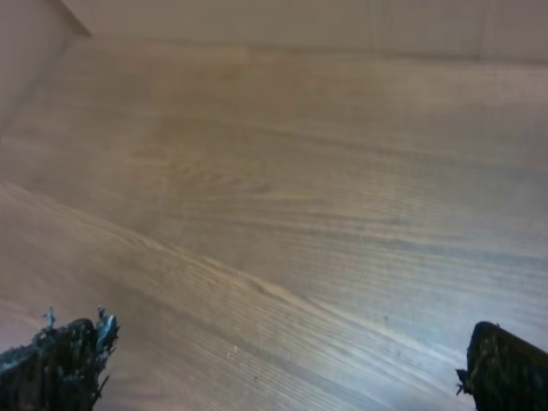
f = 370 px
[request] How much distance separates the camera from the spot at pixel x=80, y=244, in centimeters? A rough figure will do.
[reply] 59 centimeters
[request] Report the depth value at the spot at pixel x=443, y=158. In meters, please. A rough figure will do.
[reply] 0.44 meters
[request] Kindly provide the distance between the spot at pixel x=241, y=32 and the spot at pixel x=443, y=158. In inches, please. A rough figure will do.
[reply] 16 inches
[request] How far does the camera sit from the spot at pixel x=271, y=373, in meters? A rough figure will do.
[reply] 0.41 meters
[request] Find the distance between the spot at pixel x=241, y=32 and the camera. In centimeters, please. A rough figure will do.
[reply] 64 centimeters
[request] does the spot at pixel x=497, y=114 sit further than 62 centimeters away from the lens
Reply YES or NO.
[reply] NO
